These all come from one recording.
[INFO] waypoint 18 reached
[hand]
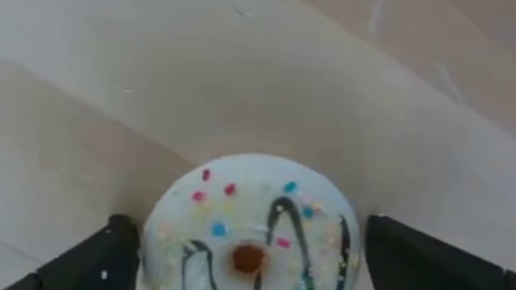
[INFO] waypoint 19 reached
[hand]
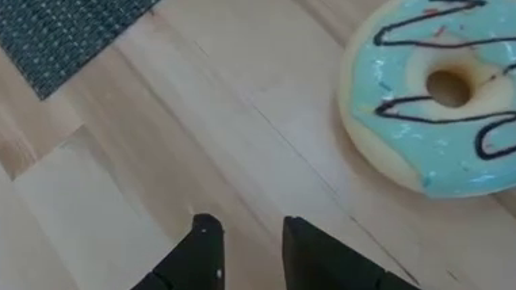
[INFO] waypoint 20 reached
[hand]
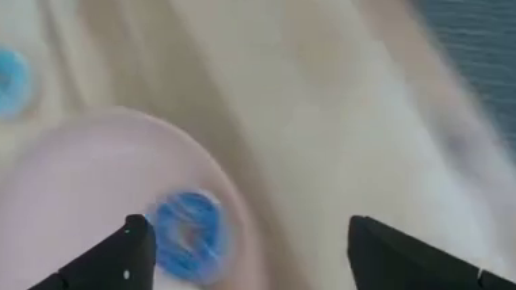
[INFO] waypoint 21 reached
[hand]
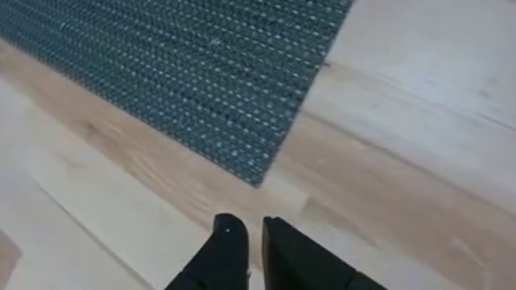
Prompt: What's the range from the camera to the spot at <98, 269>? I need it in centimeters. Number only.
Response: 24.3

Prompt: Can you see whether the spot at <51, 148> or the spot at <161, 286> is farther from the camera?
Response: spot at <51, 148>

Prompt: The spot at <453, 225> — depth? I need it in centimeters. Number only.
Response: 18.6

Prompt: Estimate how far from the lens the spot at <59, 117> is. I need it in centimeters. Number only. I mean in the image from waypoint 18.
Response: 9.5

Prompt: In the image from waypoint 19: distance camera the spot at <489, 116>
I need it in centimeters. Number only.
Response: 16.0

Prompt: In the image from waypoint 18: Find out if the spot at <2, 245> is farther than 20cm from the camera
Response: nope

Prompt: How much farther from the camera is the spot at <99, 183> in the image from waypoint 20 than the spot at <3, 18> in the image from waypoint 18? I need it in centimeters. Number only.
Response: 15.2

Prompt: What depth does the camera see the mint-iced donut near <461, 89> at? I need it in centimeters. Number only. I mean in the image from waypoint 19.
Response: 18.3

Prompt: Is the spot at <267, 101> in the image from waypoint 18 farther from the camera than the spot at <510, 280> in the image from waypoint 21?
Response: nope

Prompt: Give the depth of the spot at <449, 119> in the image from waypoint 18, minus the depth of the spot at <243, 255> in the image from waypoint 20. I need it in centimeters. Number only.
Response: -10.6

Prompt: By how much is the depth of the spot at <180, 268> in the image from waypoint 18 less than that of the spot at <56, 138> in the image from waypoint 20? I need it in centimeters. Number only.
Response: 15.1

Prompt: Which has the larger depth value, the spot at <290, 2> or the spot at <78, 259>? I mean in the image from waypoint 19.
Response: spot at <290, 2>

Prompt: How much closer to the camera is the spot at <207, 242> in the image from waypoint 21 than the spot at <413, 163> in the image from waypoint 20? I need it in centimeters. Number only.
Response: 12.9

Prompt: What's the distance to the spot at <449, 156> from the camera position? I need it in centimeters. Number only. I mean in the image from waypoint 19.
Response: 15.7

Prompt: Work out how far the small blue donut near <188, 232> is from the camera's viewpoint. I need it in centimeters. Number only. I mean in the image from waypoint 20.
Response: 21.7

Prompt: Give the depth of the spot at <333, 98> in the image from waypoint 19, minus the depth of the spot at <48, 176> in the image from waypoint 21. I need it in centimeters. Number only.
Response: -7.5

